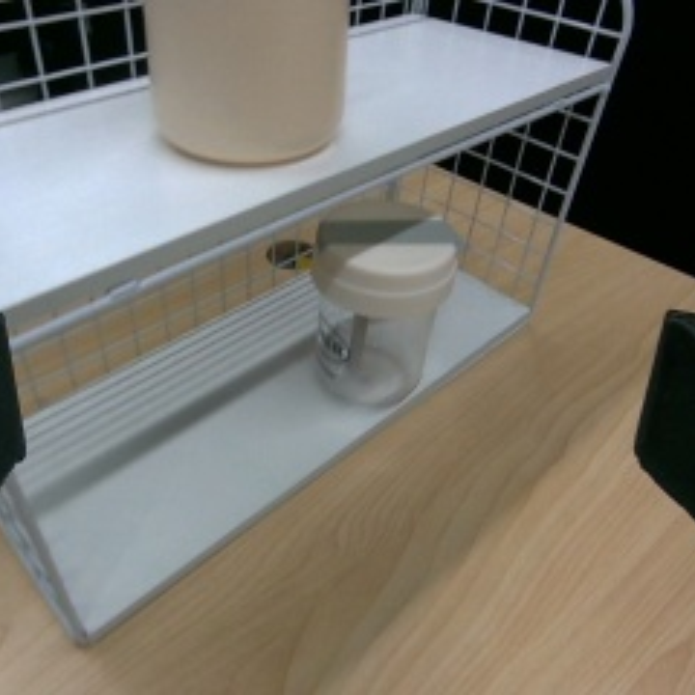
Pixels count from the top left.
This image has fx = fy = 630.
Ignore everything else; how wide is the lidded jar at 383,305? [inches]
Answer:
2.6 in
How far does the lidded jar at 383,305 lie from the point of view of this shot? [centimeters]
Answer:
33.9 cm
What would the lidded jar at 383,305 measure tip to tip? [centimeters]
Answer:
12.5 cm
